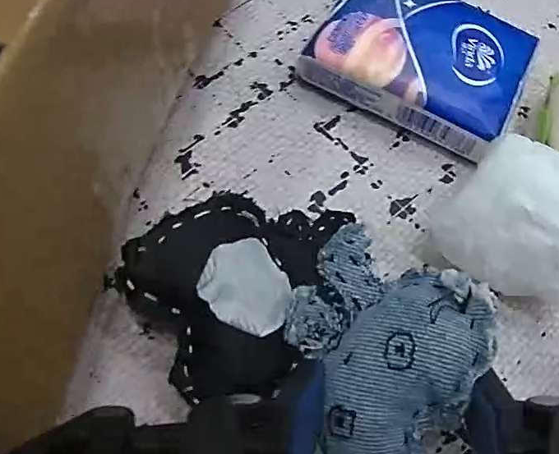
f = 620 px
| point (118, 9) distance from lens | 0.121 m |
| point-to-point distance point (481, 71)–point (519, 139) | 0.037 m |
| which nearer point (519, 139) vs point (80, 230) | point (80, 230) |
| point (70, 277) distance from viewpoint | 0.138 m |
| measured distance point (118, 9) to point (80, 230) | 0.050 m |
